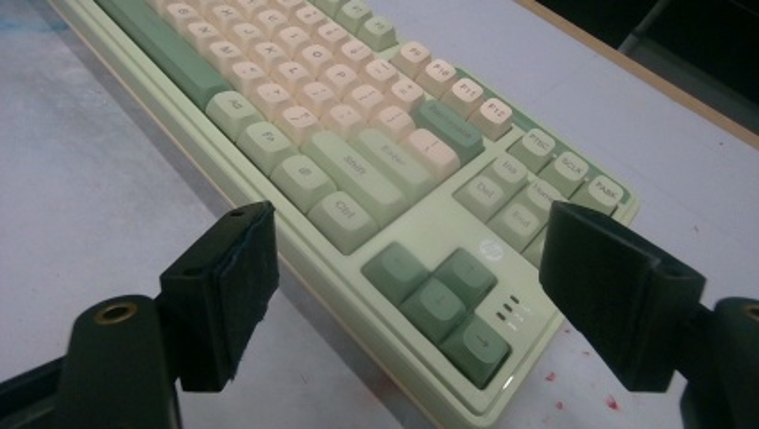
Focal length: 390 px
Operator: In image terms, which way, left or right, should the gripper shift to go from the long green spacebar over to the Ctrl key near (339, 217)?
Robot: right
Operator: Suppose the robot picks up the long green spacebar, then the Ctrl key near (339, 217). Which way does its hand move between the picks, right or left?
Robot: right
